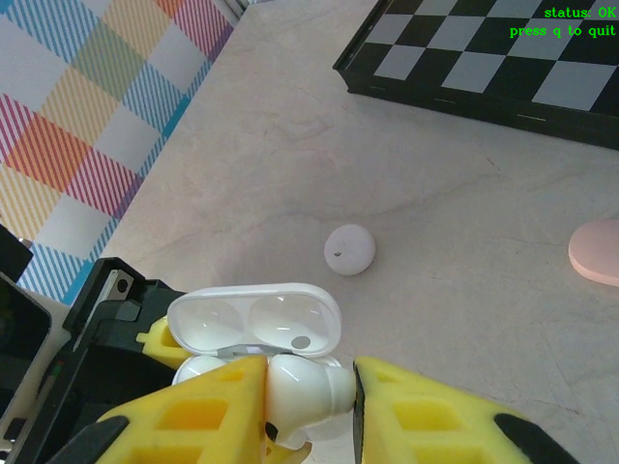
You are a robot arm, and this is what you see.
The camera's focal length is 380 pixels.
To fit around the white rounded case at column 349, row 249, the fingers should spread 4.9 centimetres.
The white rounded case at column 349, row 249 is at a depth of 35.1 centimetres.
